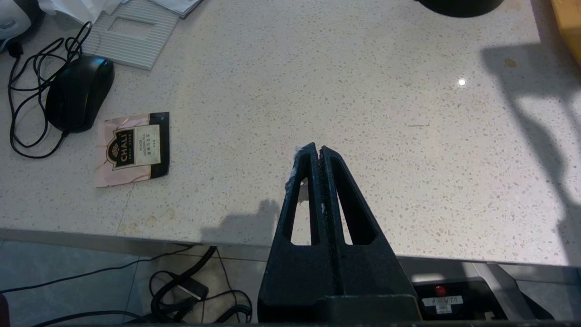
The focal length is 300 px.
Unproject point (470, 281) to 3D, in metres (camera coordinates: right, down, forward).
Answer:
(0.523, 0.335, 0.849)

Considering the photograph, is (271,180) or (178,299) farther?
(178,299)

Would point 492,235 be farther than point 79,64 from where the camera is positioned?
No

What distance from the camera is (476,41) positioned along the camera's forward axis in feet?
1.305

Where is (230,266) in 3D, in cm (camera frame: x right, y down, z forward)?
(-23.9, 39.7, 116.9)

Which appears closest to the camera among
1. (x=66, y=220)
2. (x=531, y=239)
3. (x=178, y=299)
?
(x=531, y=239)

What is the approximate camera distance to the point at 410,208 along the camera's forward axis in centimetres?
32.9

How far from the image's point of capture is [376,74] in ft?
1.284

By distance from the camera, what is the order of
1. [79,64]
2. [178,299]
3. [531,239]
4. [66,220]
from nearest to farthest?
[531,239]
[66,220]
[79,64]
[178,299]

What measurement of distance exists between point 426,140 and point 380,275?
31.3 cm

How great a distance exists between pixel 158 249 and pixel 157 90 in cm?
90.6

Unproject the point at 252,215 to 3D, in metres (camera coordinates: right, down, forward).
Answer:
(-0.044, 0.057, 0.342)

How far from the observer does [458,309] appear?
0.852 meters

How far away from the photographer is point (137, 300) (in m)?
1.170

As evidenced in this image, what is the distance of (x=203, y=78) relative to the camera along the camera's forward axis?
412mm

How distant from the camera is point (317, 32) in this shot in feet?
1.391

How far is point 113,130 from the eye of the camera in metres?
0.392

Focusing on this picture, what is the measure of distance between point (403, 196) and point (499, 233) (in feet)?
0.350

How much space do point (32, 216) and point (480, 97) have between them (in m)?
0.583

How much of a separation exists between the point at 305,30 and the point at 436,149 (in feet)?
0.807

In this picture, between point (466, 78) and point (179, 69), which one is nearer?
point (466, 78)

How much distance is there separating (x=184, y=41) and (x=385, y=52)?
0.961 feet

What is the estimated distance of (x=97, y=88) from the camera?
408 mm
